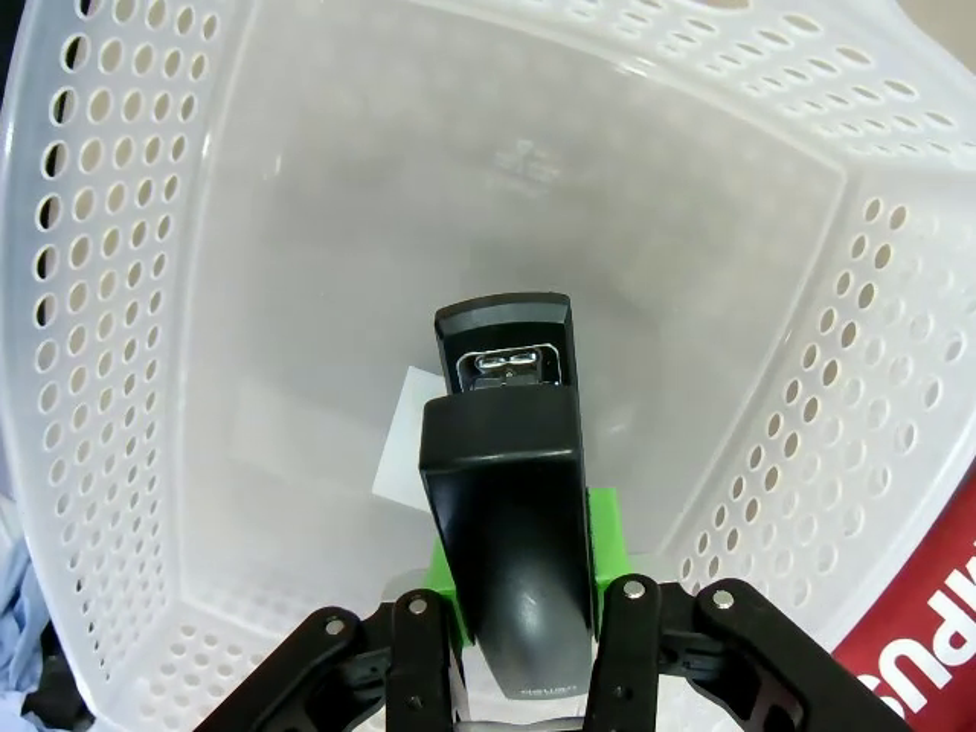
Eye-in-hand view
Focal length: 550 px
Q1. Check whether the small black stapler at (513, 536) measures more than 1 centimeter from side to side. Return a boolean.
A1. true

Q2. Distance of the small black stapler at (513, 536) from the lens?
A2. The estimated depth of the small black stapler at (513, 536) from the camera is 98 millimeters.

